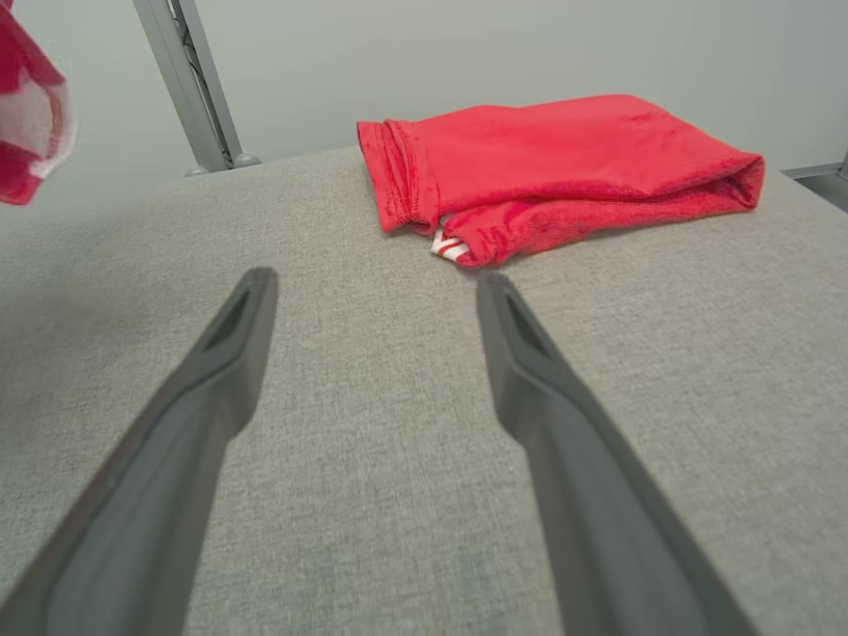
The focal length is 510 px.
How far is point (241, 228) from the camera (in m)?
0.325
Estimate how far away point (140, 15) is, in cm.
59.0
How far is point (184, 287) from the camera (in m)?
0.280
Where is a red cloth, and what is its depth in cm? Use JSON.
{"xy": [512, 178], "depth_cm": 28.5}
